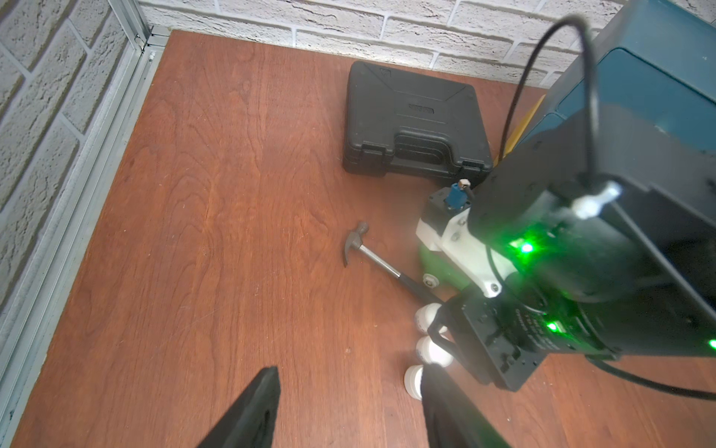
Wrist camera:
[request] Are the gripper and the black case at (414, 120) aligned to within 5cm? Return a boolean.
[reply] false
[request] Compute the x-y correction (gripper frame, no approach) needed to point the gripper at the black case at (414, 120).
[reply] 9.5cm right, 5.5cm up
